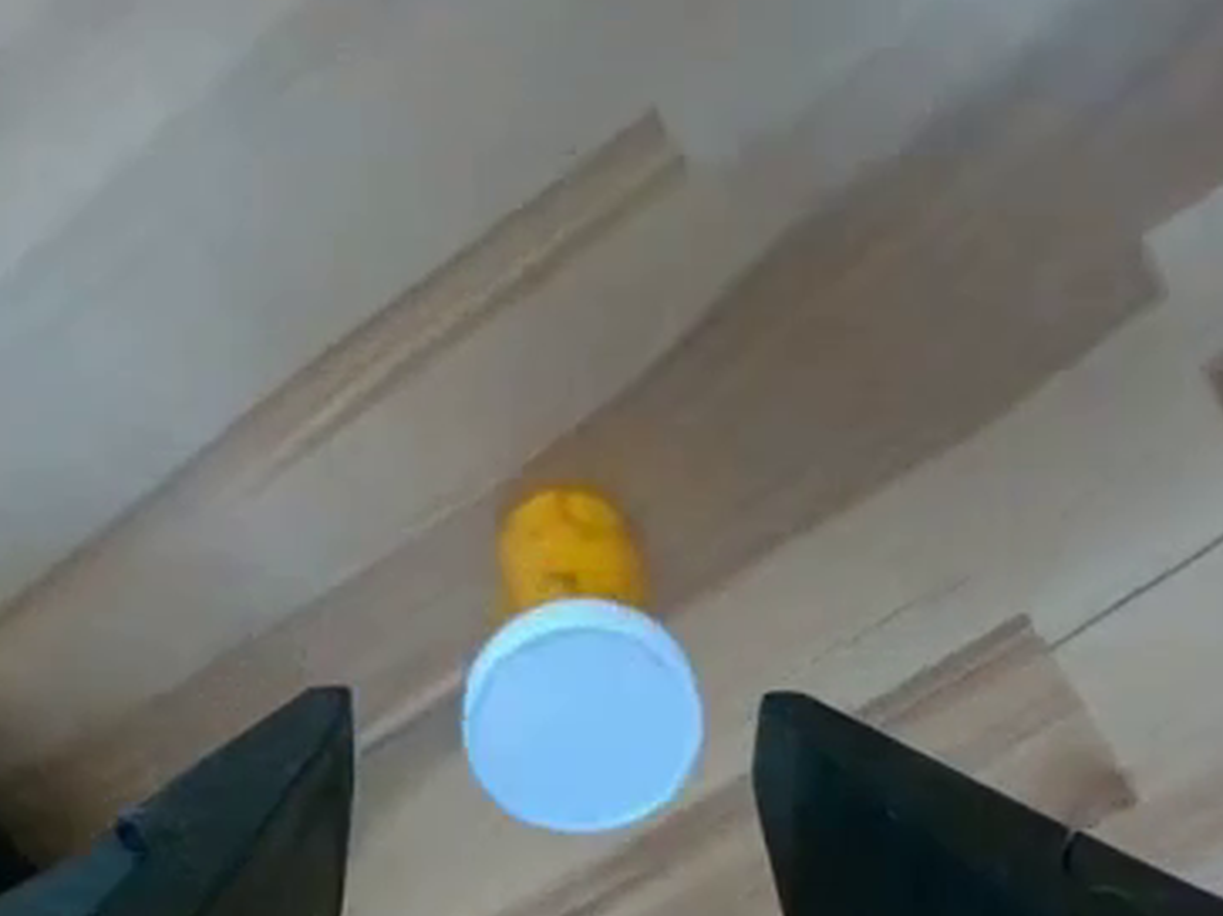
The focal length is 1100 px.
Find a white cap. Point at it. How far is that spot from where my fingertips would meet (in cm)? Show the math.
Where the fingertips would meet: pixel (576, 746), depth ≈ 11.0 cm
White cap: pixel (584, 695), depth ≈ 11.5 cm
Ahead = object depth - fingertip depth = 11.5 - 11.0 = 0.5 cm
Right of the fingertips ≈ 0.1 cm
Down from the fingertips ≈ -0.4 cm
Total distance = √(ahead² + right² + down²) = √(0.5² + 0.1² + (-0.4)²) = 0.6 cm
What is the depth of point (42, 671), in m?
0.18
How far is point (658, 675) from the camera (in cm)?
11.4
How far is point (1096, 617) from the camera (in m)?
0.17
